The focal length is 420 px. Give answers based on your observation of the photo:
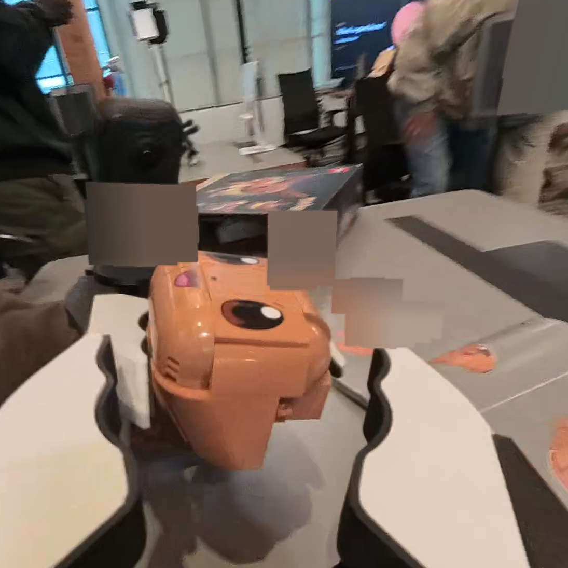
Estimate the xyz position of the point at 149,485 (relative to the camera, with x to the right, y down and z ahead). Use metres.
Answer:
(-0.089, 0.133, 0.247)

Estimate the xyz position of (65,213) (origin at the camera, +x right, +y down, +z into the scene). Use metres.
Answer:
(-0.552, -0.165, 1.047)

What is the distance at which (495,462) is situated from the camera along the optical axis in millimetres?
81

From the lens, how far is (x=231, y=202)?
23.42 inches

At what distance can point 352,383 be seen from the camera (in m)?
0.321

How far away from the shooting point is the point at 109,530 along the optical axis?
0.192 feet

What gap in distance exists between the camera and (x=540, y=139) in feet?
5.378

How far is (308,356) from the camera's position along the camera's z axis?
0.136m

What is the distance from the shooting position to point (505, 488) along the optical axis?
7.5 cm

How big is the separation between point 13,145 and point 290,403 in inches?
41.79

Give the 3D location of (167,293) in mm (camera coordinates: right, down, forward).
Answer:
(-40, 5, 141)

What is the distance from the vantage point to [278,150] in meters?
2.239

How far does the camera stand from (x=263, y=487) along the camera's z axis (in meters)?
0.241
